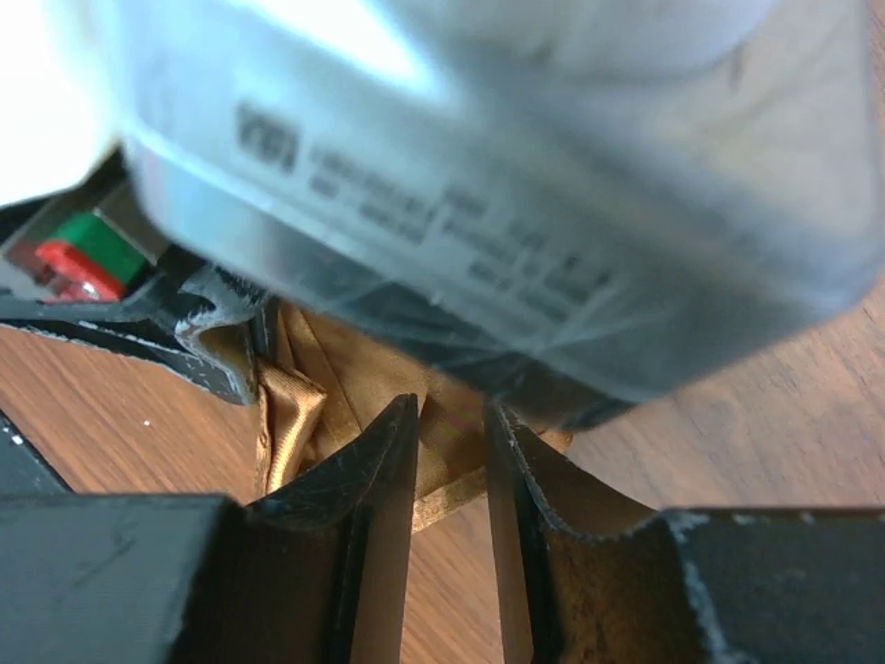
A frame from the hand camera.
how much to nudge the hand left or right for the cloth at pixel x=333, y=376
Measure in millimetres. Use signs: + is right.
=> -37
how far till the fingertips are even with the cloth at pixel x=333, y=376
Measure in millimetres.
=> 22
